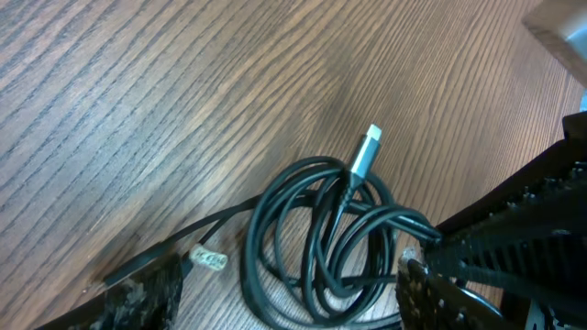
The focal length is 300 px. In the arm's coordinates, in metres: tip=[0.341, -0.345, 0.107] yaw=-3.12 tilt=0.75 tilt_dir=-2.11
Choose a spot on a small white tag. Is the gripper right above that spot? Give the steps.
Small white tag: pixel (215, 260)
Going straight down, the gripper lands at: (216, 240)
Offset right in the picture ≈ -0.001 m
Offset up in the picture ≈ -0.012 m
Picture right, in the arm's axes = (cos(yaw), sin(yaw)) = (cos(-3.12), sin(-3.12)) = (-1.000, -0.022)
Picture up, in the arm's axes = (-sin(yaw), cos(yaw)) = (0.022, -1.000)
Move = offset right · picture right + offset up · picture up = -0.001 · (-1.000, -0.022) + (-0.012) · (0.022, -1.000) = (0.001, 0.012) m
Target = tip + move = (0.341, -0.345) + (0.001, 0.012) = (0.342, -0.333) m
Length of the move = √(0.001² + 0.012²) = 0.012 m
Lined up (within 0.02 m)? 0.012 < 0.02, so yes
